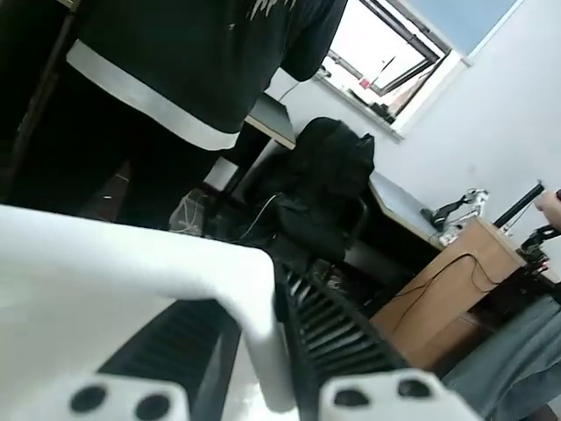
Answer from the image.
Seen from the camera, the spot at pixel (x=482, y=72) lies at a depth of 7.5 ft.
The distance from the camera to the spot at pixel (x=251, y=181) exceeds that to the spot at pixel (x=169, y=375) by 7.2 ft.
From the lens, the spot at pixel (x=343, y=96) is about 7.6 ft away.
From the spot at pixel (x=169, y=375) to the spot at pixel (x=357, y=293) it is 8.3 ft.
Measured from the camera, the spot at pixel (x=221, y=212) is 7.7 ft away.
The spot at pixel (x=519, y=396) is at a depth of 5.5 ft.
